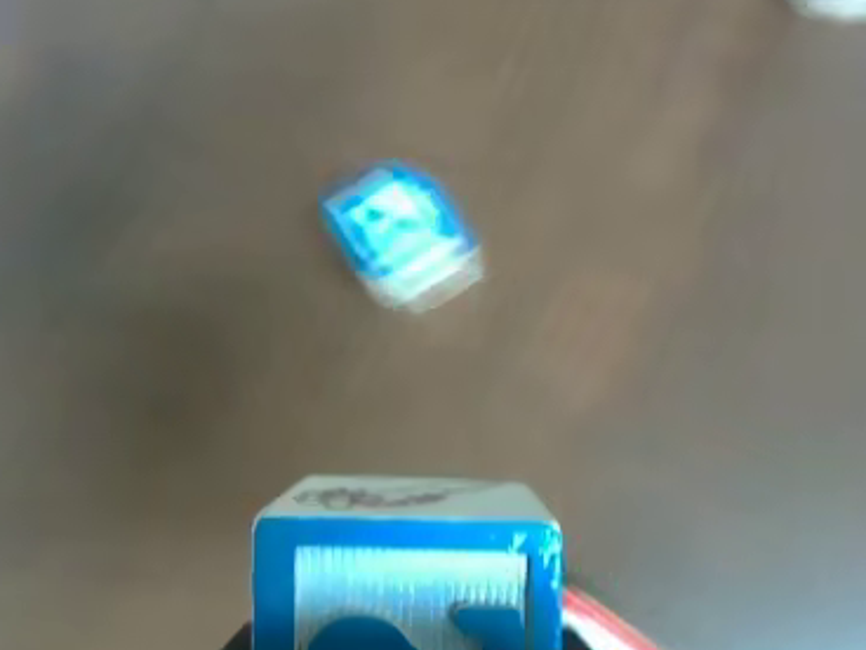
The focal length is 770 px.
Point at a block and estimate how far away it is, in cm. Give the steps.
Position in the image: (405, 566)
Opposite edges: (255, 646), (558, 646)
Size in the image = 558 - 255 = 303 px
Physical size ≈ 2.9 cm
Distance from the camera = focal length · physical size / size in the image = 770 · 2.9 / 303 = 7.4 cm
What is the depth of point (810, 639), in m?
0.229
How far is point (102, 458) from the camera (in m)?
0.271
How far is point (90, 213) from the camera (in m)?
0.290
